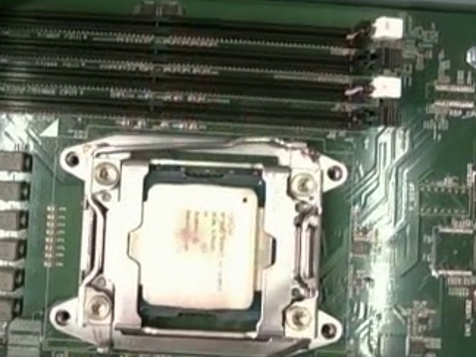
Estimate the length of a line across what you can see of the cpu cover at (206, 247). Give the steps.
Physical span ≈ 8.2 cm
Edge pixels: (82, 243), (317, 252)
Span in pixels = √((317 − 82)² + (252 − 243)²) = 235 px
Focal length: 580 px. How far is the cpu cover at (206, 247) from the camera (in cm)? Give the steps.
Depth = focal length × physical span / span in pixels = 580 × 8.2 / 235 = 20.2 cm
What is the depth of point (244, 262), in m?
0.20
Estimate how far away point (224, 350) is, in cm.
20.4
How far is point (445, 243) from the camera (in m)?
0.21
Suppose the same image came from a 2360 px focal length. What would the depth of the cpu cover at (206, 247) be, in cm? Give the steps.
Depth = focal length × physical span / span in pixels = 2360 × 8.2 / 235 = 82.3 cm
